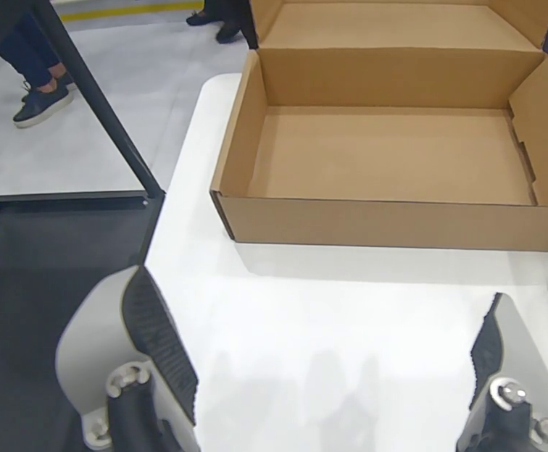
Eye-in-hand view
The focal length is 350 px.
Question: At what distance from the camera does the point at (128, 219) appear?
Answer: Approximately 63.6 centimetres.

Question: Tell me how much more distant the point at (288, 16) is than the point at (475, 231).
Answer: by 23.4 centimetres

Question: Who's farther from the camera here, the point at (433, 237) or the point at (506, 117)?
Answer: The more distant is the point at (506, 117).

Question: Can you measure the point at (540, 109) to the point at (433, 237)?
Answer: Estimated: 19.9 centimetres.

